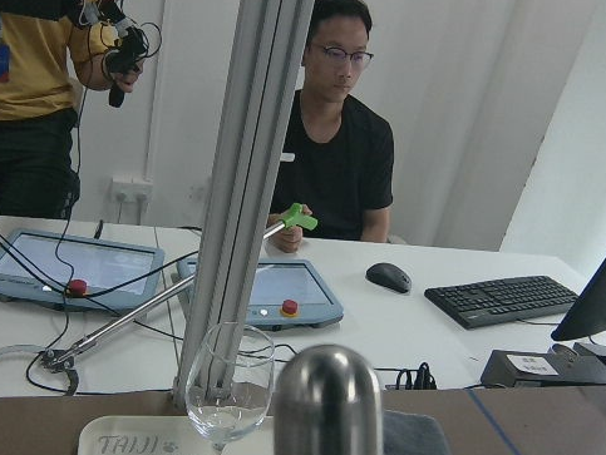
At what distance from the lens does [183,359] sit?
665 millimetres

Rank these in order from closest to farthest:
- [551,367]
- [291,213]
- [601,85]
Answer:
[551,367], [291,213], [601,85]

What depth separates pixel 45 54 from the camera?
1543 mm

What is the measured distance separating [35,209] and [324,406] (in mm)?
1498

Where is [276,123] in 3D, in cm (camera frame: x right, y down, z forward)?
(-2.6, -10.1, 56.7)

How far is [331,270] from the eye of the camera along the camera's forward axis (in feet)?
4.444

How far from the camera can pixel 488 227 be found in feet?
8.254

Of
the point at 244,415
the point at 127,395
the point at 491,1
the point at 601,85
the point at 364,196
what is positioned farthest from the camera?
the point at 491,1

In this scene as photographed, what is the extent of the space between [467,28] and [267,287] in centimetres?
190.6

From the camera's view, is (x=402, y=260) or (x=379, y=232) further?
(x=379, y=232)

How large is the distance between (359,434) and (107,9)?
1150 mm

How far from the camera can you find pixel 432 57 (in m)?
2.740

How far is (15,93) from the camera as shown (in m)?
1.486

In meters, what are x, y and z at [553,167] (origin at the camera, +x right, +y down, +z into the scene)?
(0.994, -0.238, 2.357)

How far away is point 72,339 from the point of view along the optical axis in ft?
3.000

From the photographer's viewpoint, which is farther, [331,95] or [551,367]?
[331,95]

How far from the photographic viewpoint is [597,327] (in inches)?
41.47

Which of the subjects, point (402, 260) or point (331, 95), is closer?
point (402, 260)

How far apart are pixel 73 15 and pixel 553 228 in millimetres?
2105

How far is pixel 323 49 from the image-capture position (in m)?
1.540

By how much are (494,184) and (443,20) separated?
795 mm

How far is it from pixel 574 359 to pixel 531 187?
1401 millimetres

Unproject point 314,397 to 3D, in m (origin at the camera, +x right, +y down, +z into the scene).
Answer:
(0.002, 0.034, 0.116)
